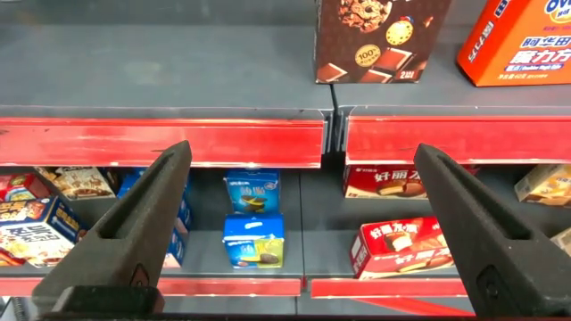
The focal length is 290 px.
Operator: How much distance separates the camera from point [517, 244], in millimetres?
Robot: 74
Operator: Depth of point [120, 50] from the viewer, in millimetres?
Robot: 289
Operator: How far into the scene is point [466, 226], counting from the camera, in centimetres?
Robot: 8.8
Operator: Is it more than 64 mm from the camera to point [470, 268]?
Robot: Yes.
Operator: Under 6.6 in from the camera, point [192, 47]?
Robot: No.
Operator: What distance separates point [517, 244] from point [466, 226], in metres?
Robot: 0.015
